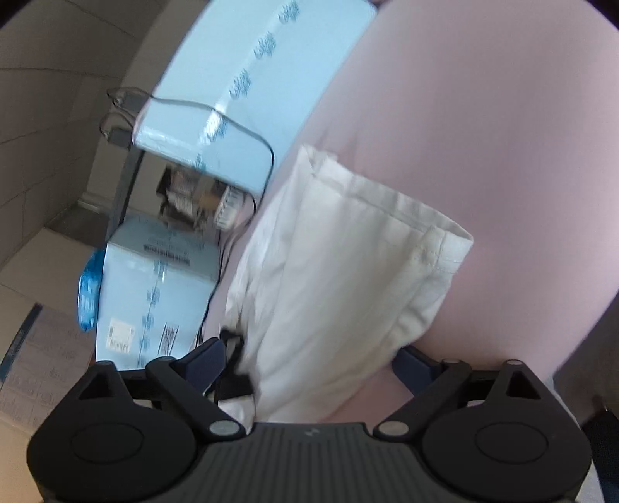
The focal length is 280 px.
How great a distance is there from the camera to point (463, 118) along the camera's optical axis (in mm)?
157

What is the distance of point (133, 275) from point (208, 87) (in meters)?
0.431

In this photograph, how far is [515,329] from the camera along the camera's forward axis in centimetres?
9.9

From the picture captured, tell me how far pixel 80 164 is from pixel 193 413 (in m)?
4.439

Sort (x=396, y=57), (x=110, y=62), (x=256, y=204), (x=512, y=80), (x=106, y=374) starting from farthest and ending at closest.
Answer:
(x=110, y=62), (x=256, y=204), (x=396, y=57), (x=512, y=80), (x=106, y=374)

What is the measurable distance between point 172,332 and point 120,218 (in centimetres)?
32.4

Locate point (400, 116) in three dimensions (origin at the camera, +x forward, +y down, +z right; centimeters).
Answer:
(22.5, -14.2, 8.5)

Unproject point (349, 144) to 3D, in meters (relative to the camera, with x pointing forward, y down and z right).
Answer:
(0.296, -0.142, 0.047)

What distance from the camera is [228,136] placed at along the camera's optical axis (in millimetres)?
463

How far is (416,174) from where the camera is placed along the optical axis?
0.187 meters

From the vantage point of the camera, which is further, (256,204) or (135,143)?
(256,204)

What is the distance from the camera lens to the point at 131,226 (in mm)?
609

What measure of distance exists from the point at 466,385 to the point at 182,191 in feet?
9.053

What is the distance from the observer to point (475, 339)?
11.6 cm

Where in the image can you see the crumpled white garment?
(348, 271)

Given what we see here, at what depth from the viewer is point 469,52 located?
15.8cm

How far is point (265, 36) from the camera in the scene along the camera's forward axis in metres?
0.373

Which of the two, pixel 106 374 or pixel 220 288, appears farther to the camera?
pixel 220 288
